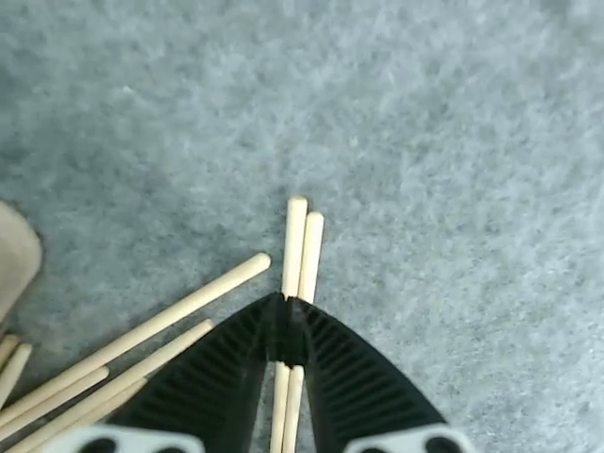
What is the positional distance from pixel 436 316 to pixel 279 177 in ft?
0.263

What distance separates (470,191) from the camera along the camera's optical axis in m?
0.131

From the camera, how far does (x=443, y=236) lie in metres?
0.139

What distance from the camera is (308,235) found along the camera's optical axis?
5.28 inches

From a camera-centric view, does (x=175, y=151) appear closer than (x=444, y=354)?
Yes

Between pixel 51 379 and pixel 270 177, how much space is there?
0.117 metres

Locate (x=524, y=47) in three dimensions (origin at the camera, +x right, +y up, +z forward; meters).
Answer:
(0.056, 0.047, 0.113)

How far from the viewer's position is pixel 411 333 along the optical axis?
0.162 m

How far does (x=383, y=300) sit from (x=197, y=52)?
0.327 ft

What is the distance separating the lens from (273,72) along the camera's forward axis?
11.3 cm

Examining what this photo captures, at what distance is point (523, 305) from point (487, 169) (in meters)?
0.062

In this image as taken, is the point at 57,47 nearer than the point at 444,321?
Yes

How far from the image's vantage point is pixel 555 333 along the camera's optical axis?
17.0 cm

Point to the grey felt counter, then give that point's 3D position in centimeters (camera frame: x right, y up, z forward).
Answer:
[453,141], at (4.1, 2.5, 12.4)

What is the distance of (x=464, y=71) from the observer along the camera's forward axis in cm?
11.5

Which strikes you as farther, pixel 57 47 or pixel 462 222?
pixel 462 222

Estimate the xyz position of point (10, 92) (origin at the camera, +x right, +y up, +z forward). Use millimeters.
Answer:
(-79, 35, 111)

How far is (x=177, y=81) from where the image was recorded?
112 mm
